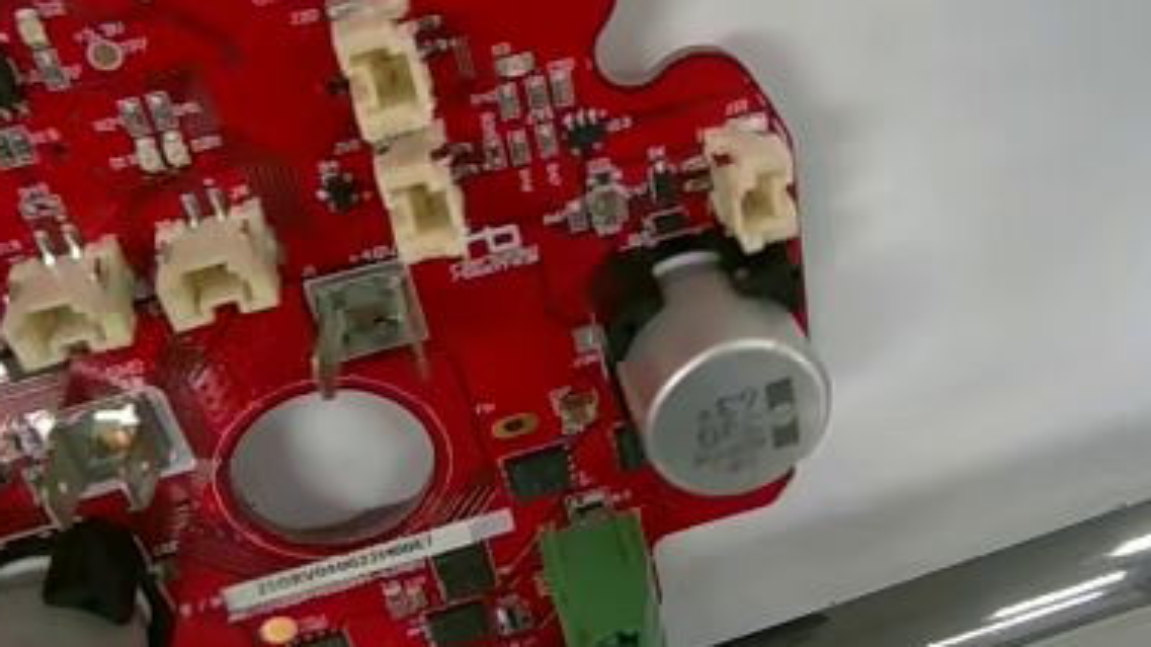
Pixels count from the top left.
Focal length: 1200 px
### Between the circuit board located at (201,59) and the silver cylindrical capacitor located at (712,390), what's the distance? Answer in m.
~0.045 meters

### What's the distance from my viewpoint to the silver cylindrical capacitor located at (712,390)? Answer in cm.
~9.2 centimeters

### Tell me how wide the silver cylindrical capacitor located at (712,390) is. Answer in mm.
~15 millimeters

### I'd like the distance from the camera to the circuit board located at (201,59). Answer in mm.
~86 millimeters

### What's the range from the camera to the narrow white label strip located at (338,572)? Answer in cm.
~11.5 centimeters

